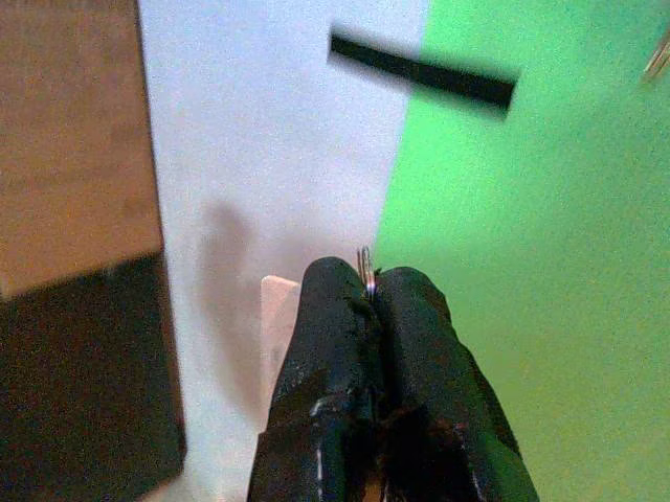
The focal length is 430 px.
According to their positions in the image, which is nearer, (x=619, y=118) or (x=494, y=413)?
(x=494, y=413)

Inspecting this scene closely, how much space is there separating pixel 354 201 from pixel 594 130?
0.138 metres

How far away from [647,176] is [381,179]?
0.413 ft

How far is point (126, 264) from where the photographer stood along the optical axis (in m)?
0.493

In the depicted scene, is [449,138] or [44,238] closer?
[449,138]

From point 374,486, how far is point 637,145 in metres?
0.154

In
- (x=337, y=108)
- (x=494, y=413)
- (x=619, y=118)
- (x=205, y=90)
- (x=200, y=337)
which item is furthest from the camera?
(x=200, y=337)

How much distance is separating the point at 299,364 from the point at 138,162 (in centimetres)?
44.7

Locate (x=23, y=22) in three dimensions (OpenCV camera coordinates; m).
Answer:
(-0.243, -0.175, 0.332)

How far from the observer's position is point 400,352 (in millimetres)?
65

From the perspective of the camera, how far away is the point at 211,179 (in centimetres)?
39.7

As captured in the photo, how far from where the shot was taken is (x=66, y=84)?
0.368m

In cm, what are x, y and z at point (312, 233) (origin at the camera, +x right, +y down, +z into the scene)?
(-1.7, -0.9, 30.8)

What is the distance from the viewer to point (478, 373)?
0.223ft

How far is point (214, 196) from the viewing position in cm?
40.5

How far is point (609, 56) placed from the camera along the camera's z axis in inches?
5.86

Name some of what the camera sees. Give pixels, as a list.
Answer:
- key ring (365,269)

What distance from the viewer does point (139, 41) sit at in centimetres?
39.9
